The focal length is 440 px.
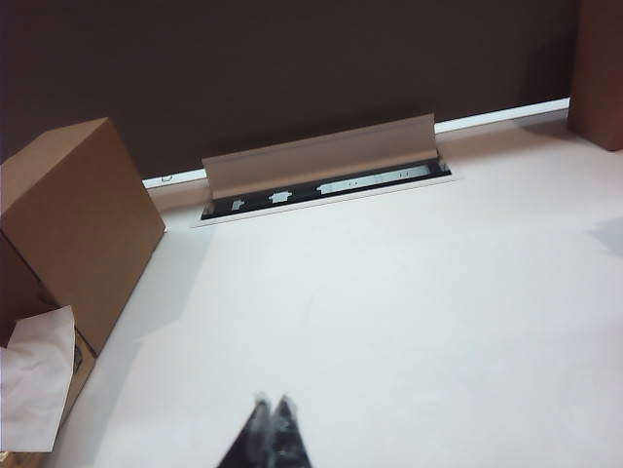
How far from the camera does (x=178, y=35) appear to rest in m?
0.632

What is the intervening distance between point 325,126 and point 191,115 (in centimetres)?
21.4

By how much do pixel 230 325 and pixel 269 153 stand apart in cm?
32.8

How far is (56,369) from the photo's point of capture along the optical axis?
0.386m

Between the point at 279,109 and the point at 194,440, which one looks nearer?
the point at 194,440

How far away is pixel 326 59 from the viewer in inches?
25.88

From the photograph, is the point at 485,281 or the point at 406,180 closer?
the point at 485,281

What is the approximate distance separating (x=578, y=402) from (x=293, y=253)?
330 mm

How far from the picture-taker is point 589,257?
44.6 centimetres

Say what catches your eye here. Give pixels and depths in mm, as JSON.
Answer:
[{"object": "tissue", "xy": [34, 381], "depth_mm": 374}, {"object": "box", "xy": [78, 219], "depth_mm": 466}]

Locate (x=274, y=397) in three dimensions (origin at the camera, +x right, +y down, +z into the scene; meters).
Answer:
(-0.037, 0.142, 0.382)

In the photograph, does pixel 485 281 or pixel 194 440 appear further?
pixel 485 281

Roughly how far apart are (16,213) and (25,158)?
0.134 meters

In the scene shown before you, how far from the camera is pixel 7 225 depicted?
37.8cm

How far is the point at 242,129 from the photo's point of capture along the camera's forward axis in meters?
0.718

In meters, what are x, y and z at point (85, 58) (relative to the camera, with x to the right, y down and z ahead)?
(-0.338, -0.254, 0.648)

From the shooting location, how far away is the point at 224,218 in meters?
0.654

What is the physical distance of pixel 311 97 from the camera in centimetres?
69.0
